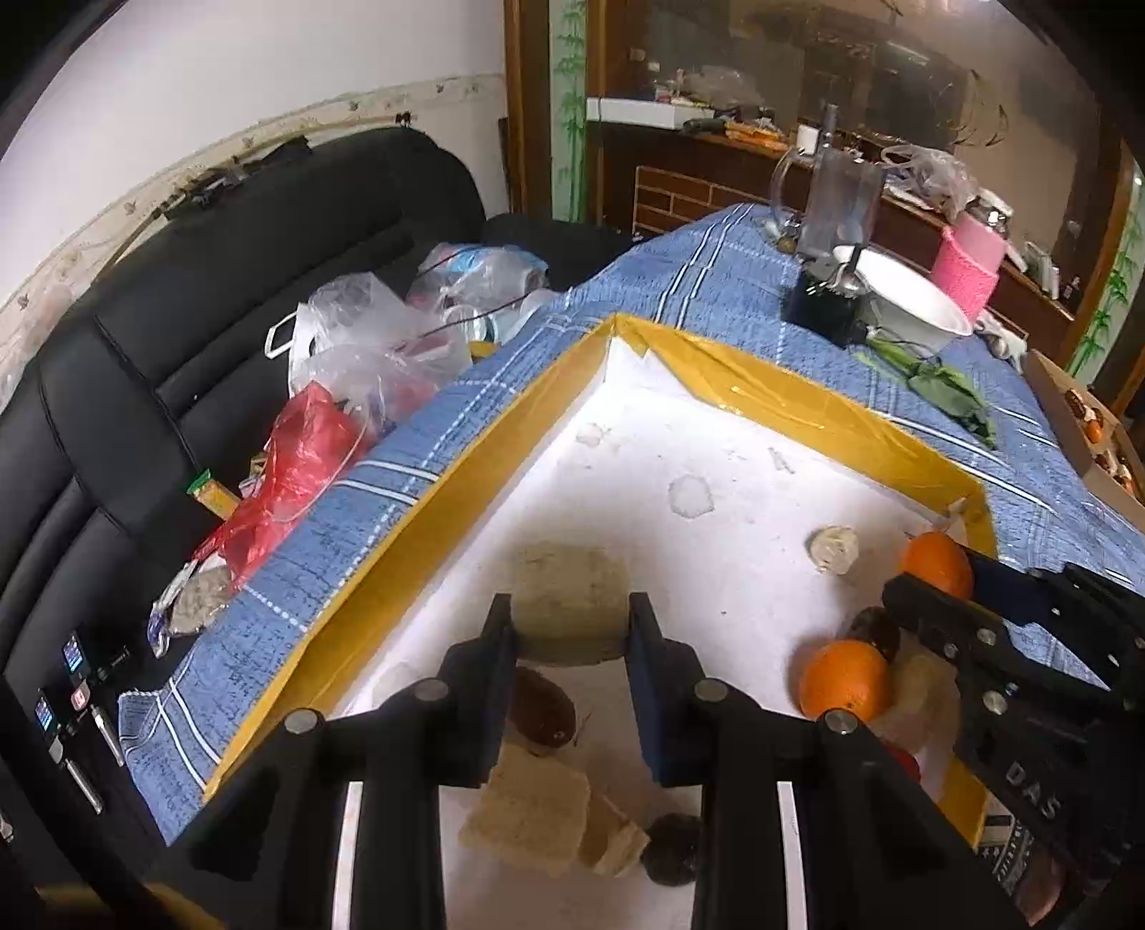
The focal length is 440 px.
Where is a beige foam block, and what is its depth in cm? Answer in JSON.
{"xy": [570, 592], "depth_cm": 10.7}
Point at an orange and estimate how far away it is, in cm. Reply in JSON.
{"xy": [849, 673], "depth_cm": 11.6}
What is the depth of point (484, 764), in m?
0.066
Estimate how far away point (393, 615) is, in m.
0.137
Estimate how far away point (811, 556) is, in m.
0.174
